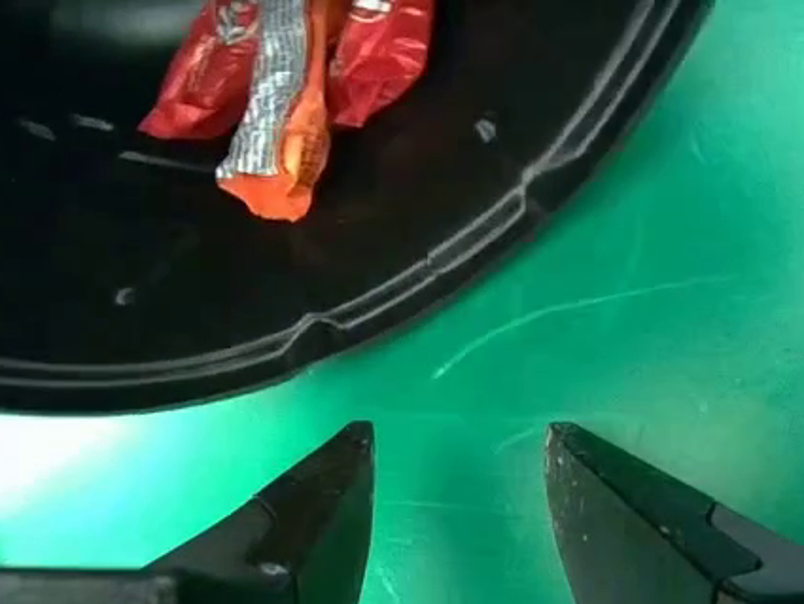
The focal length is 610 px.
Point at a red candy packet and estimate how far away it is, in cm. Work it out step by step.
Pixel: (379, 57)
Edge pixels: (332, 63), (424, 63)
Apparent size = 424 - 332 = 92 px
True size: about 2.2 cm
Depth = focal length * true size / apparent size = 610 * 2.2 / 92 = 14.6 cm
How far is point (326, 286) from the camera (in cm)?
14.8
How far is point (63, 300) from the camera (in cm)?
14.3
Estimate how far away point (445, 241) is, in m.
0.14
